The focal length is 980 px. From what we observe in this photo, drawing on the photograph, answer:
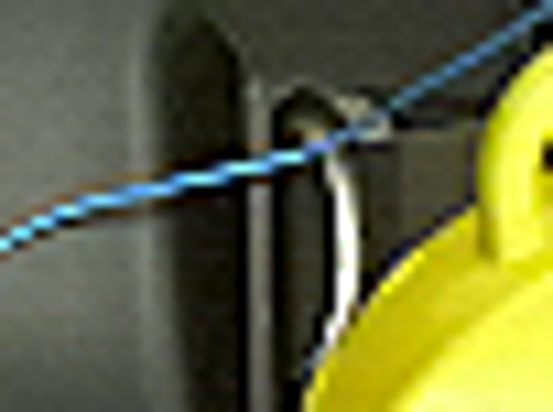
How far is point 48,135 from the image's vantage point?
1.330 feet

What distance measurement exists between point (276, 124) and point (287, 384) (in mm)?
101

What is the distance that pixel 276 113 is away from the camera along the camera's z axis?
0.394 m

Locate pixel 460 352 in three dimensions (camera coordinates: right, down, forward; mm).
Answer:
(22, 18, 128)

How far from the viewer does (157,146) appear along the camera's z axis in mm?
422

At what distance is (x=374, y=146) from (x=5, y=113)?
0.508 ft

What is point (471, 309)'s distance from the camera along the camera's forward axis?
0.129 metres

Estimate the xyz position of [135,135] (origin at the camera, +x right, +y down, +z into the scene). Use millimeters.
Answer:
(-61, -30, 419)

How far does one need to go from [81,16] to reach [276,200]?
12.2 cm

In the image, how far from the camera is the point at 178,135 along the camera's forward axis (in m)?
0.425

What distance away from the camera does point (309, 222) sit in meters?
0.372

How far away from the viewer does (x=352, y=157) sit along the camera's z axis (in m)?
0.358

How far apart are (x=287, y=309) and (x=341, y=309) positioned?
0.039m

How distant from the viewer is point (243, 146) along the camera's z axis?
1.302ft

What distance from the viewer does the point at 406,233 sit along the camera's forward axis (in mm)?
337

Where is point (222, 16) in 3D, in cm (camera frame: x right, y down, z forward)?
(-2.5, -8.4, 43.4)
